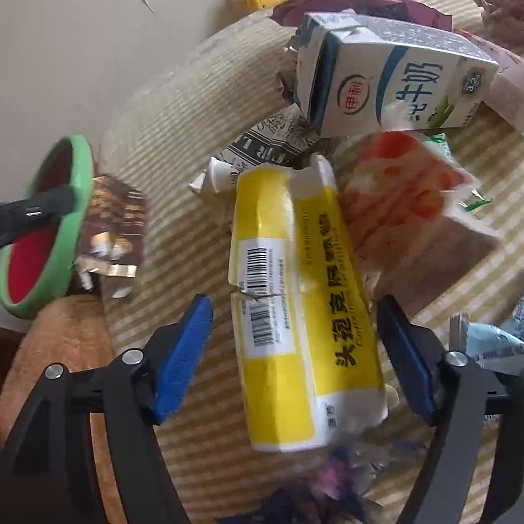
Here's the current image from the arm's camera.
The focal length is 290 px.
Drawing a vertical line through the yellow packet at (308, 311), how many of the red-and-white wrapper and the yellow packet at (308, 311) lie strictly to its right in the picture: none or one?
one

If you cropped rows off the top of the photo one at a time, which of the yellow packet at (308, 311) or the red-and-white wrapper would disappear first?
the red-and-white wrapper

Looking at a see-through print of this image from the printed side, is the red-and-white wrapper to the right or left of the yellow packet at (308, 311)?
right

